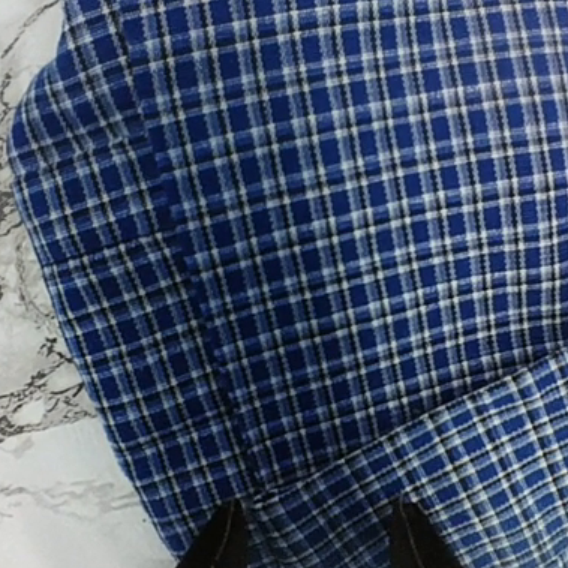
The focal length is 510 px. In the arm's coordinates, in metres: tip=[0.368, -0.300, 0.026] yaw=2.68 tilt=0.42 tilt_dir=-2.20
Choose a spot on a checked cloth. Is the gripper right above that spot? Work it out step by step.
Checked cloth: at (423, 195)
Where the gripper would land: (317, 523)
Gap right in the picture ≈ 0.021 m
Gap up in the picture ≈ 0.065 m
Picture right, in the arm's axes = (cos(yaw), sin(yaw)) = (cos(2.68), sin(2.68)) = (-0.895, 0.445)
Picture up, in the arm's axes = (-sin(yaw), cos(yaw)) = (-0.445, -0.895)
Move = gap right × picture right + gap up × picture up = 0.021 × (-0.895, 0.445) + 0.065 × (-0.445, -0.895) = (-0.048, -0.049) m
Target = tip + move = (0.368, -0.300) + (-0.048, -0.049) = (0.320, -0.349) m
Distance to move = √((-0.048)² + (-0.049)²) = 0.069 m
Lined up (within 0.02 m)? 0.069 ≥ 0.02, so no
